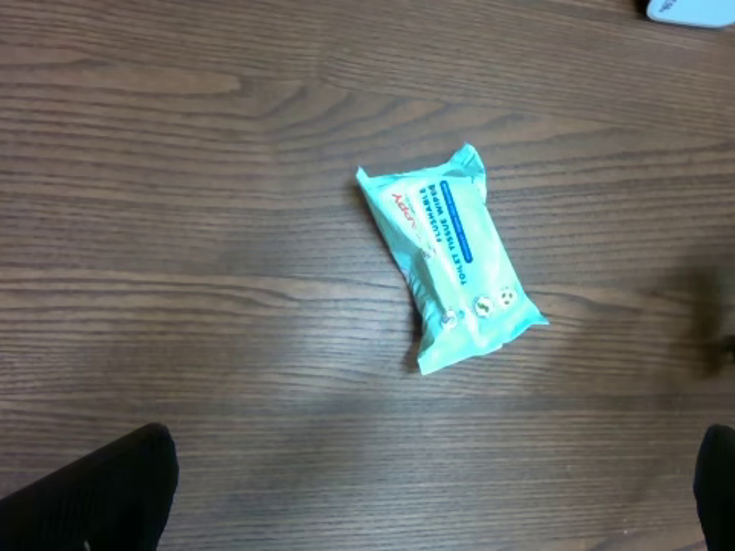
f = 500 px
Is the teal packet located at <478, 311> less than 47 cm from where the fingers end? (yes/no)
Answer:
yes
